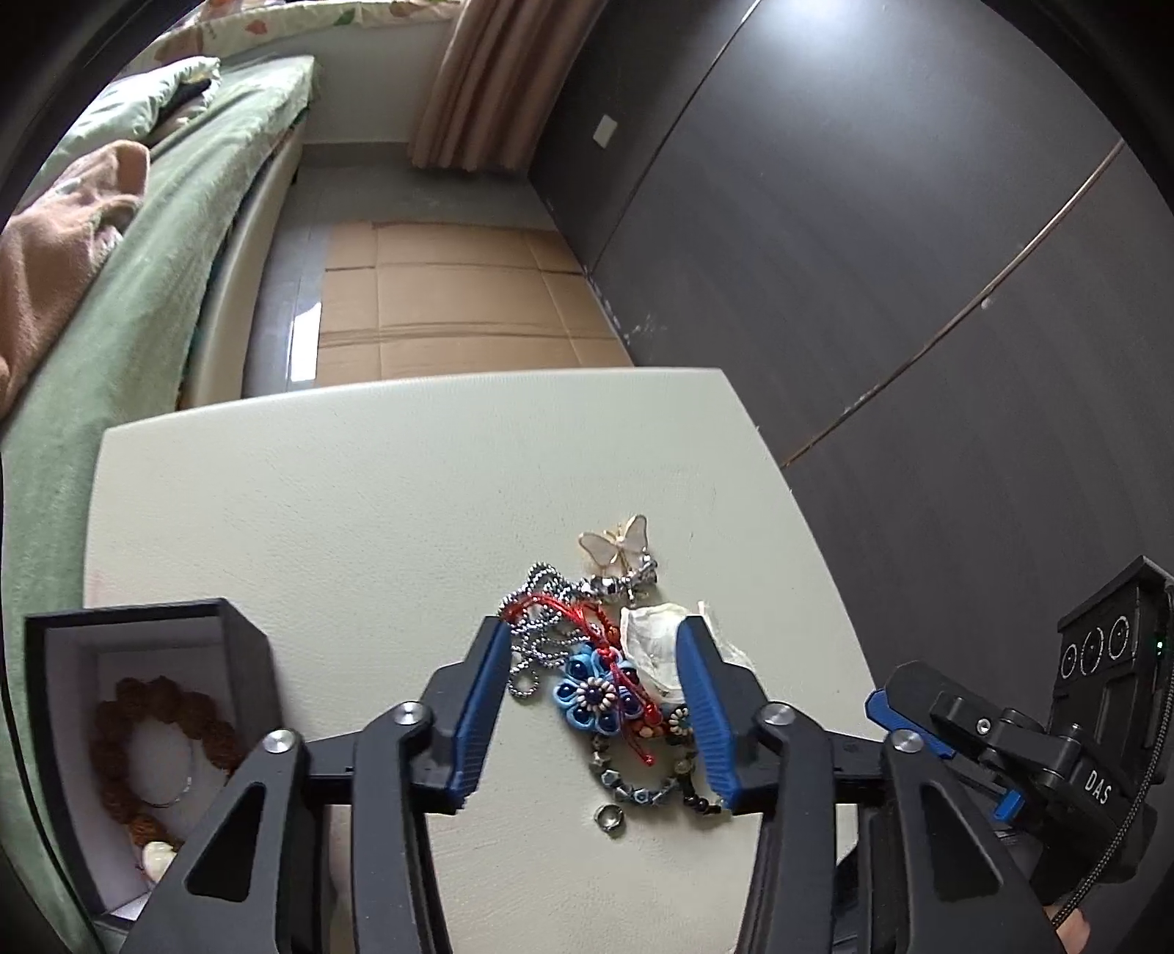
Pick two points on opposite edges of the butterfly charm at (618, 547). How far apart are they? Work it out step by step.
True size ~ 2.3 cm
Edge pixels: (612, 530), (627, 573)
Size in the image = sqrt((627 - 612)**2 + (573 - 530)**2) = 46 px
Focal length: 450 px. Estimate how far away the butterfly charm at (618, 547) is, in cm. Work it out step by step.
Depth = focal length * true size / size in the image = 450 * 2.3 / 46 = 22.5 cm
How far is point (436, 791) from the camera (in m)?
0.067
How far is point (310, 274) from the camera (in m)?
0.788
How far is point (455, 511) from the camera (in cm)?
21.3
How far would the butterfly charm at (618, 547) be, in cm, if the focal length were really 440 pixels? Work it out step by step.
Depth = focal length * true size / size in the image = 440 * 2.3 / 46 = 22.0 cm
